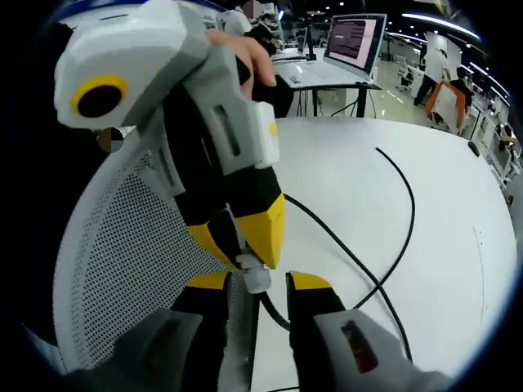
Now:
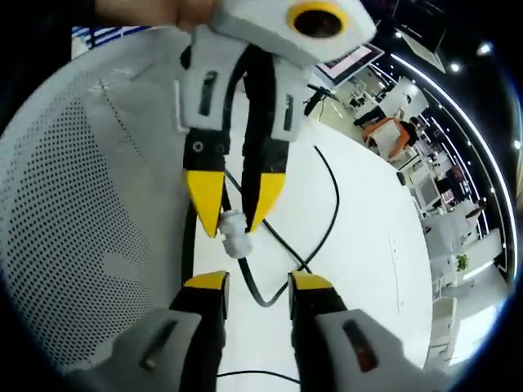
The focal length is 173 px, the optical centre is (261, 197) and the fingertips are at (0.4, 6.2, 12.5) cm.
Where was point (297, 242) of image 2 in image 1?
[373, 260]
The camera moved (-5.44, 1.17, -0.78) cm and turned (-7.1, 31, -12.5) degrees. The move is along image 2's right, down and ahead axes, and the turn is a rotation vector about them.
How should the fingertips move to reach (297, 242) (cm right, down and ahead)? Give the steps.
Match in image 1: (373, 260)
Lens distortion: too large to triangulate
Estimated depth ≈ 29.8 cm
Right of the camera ≈ 6.5 cm
Down from the camera ≈ 8.0 cm
From the fingertips = (right, down, depth) - fingertips = (6.5, 8.0, 29.8) - (0.4, 6.2, 12.5) = (6.1, 1.8, 17.3) cm
Would the fingertips close on that exact spot? no
